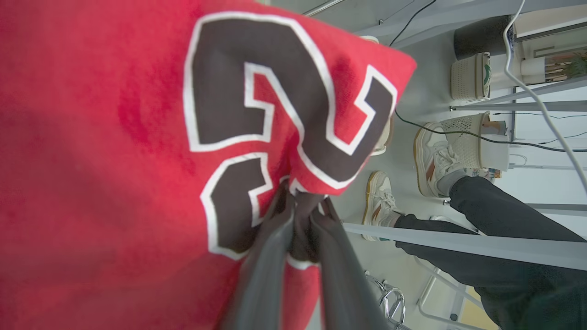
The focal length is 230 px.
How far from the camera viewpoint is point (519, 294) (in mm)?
491

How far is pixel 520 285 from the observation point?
490 millimetres
